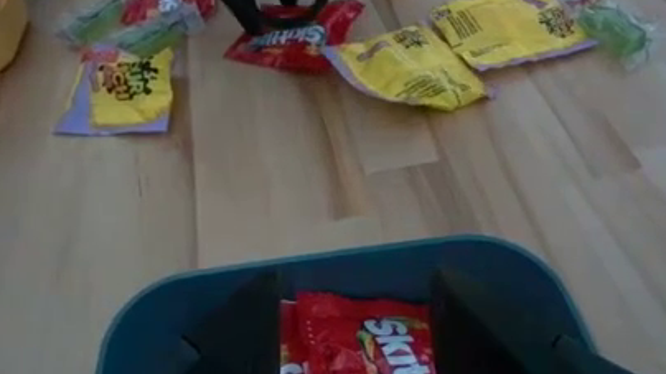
| viewer distance to the part-filled teal bin at x=157, y=331 (millimetres) | 189 |
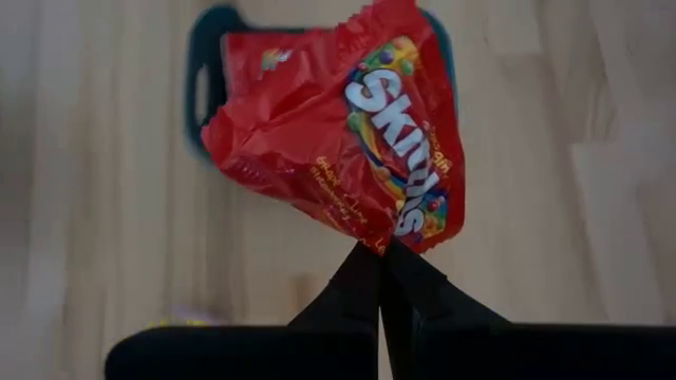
| viewer distance to the shiny red candy packet at x=349, y=137 (millimetres) | 85 |
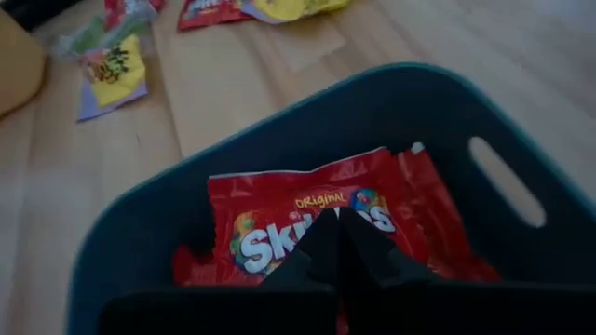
| viewer distance to the surface at x=291, y=239 (millimetres) | 105 |
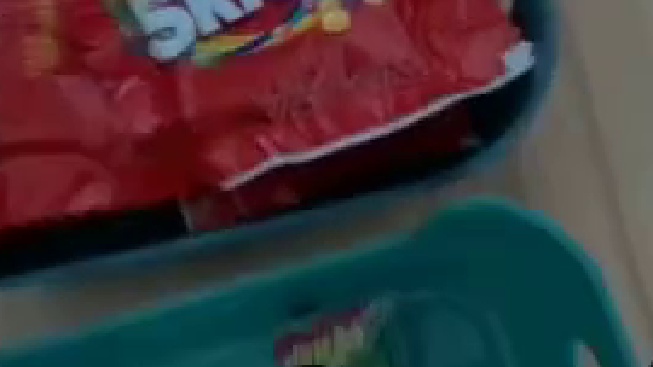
| viewer distance to the surface at x=27, y=266 (millimetres) | 172 |
